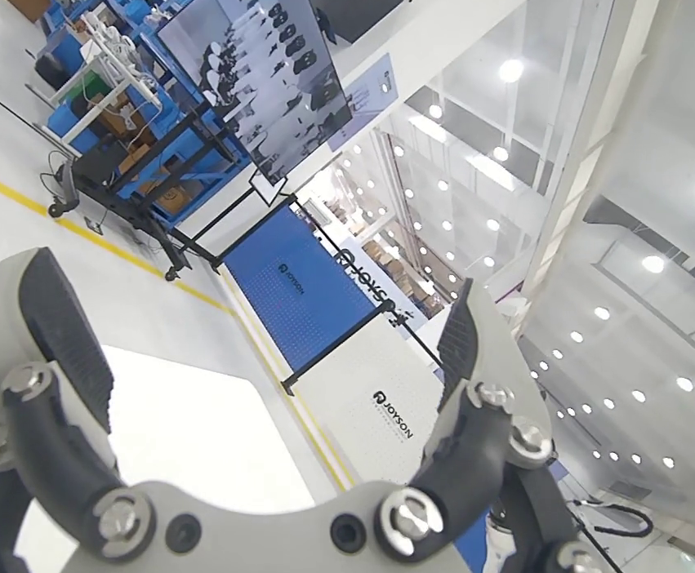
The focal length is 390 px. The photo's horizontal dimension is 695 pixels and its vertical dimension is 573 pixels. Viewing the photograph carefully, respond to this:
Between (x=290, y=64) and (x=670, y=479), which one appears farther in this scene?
(x=670, y=479)

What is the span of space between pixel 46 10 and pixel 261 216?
4.119m

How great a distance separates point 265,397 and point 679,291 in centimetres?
709.6

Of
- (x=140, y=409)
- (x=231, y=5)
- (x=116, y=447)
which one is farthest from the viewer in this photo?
(x=231, y=5)

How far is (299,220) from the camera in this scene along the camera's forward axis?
12.751 feet

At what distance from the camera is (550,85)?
22.601 ft

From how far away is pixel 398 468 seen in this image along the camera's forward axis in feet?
9.954

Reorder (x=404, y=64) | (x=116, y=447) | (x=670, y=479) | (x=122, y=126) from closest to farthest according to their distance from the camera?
(x=116, y=447) < (x=122, y=126) < (x=404, y=64) < (x=670, y=479)

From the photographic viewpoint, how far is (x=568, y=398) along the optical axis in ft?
31.163

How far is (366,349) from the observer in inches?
132.17

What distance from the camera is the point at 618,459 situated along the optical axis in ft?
28.322

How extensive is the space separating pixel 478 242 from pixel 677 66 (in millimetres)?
4331

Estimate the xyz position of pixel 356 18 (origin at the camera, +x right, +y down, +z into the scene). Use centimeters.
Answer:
(9.1, -221.0, 312.1)

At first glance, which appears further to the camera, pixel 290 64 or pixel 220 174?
pixel 220 174

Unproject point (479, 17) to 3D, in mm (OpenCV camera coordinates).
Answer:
(1268, -2554, 3752)

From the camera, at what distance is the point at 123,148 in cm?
215.5

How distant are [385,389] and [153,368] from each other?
112.19 inches

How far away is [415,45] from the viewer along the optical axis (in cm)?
349.1

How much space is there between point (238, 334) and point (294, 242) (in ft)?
3.478

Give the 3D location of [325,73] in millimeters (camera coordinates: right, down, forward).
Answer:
(-137, -1421, 2538)

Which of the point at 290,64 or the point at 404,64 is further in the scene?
the point at 404,64

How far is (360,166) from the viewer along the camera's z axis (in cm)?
803.0

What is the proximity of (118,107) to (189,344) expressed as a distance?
6.675ft
